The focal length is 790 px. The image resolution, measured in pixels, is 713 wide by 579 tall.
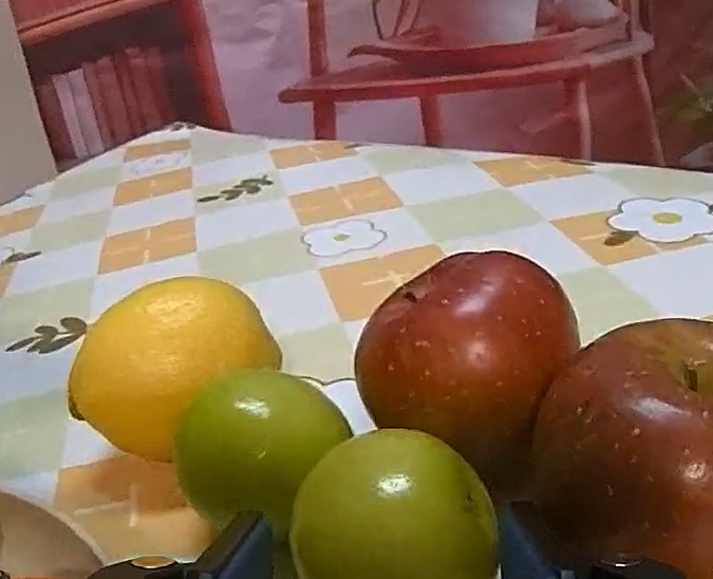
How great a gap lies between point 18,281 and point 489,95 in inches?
25.35

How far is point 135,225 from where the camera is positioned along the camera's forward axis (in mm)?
456

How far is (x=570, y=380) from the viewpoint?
0.163m

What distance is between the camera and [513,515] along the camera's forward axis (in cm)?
13.6

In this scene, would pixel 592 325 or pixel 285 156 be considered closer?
pixel 592 325

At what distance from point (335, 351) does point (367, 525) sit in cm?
14.2

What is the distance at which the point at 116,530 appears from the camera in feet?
0.719

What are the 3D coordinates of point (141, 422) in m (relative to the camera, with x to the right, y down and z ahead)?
(-0.062, 0.038, 0.219)

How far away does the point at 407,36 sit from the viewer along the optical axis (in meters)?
0.868

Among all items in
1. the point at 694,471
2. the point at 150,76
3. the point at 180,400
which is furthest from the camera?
the point at 150,76

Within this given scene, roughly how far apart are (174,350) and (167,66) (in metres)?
0.686

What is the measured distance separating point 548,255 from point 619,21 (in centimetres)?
68.0

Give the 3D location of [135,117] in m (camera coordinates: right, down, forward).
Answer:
(-0.248, -0.194, 0.851)

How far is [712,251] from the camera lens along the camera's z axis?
1.023 ft

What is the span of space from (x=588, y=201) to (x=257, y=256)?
0.166 metres

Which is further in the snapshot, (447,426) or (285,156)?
(285,156)

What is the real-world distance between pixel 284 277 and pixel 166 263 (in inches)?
2.91

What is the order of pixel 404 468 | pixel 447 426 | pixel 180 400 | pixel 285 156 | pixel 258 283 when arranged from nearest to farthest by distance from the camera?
pixel 404 468, pixel 447 426, pixel 180 400, pixel 258 283, pixel 285 156

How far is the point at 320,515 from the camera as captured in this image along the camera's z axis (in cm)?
15.7

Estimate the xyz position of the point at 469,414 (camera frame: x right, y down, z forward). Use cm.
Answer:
(2.6, 2.9, 17.9)

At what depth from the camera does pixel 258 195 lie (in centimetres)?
46.4

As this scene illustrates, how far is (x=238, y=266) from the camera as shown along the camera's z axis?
1.225 ft
